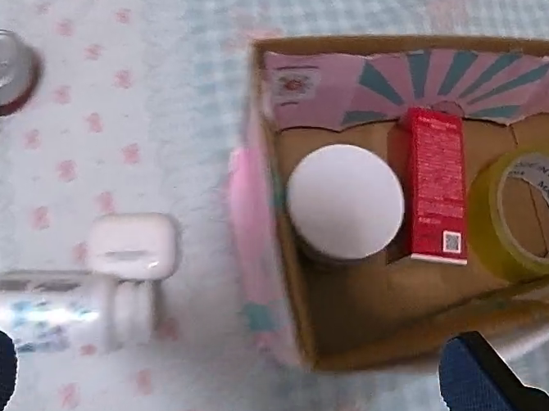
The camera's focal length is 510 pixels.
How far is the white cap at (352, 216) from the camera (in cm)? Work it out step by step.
Real size ≈ 6.7 cm
Edge pixels: (321, 148), (370, 256)
Size in pixels = √((370 - 321)² + (256 - 148)²) = 119 px
Depth = focal length · real size / size in pixels = 510 · 6.7 / 119 = 28.7 cm
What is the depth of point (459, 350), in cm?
9.4
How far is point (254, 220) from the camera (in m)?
0.292
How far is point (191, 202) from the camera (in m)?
0.334
